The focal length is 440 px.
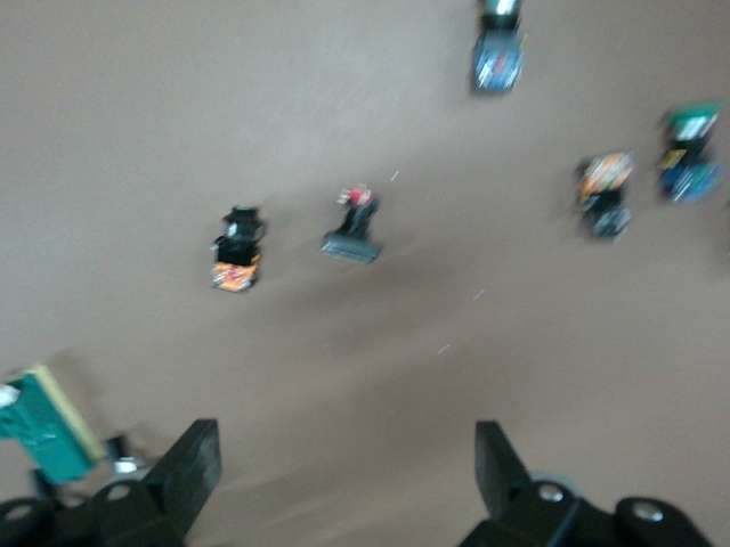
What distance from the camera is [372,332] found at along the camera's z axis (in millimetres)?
454

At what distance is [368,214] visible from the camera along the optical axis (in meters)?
0.409

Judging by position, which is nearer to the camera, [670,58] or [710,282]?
[670,58]

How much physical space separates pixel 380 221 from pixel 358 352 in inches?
5.46

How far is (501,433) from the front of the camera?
0.131 metres

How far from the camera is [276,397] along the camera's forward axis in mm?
472

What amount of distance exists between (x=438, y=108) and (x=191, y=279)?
0.286 metres

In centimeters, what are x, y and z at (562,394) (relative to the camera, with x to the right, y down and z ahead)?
(21.3, 13.1, 48.0)

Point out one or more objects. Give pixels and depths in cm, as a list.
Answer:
- load switch [46,427]: 44.2 cm

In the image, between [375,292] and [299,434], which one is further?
[299,434]

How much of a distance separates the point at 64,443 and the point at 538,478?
517 mm

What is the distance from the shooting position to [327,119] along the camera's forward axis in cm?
39.7

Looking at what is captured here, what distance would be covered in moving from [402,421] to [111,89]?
430 mm

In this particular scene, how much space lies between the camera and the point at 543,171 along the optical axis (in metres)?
0.414

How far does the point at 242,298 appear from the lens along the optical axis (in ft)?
1.445

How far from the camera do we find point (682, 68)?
0.393m

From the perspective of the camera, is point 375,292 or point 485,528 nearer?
point 485,528

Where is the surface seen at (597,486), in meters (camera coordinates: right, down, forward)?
(0.269, 0.248, 0.514)
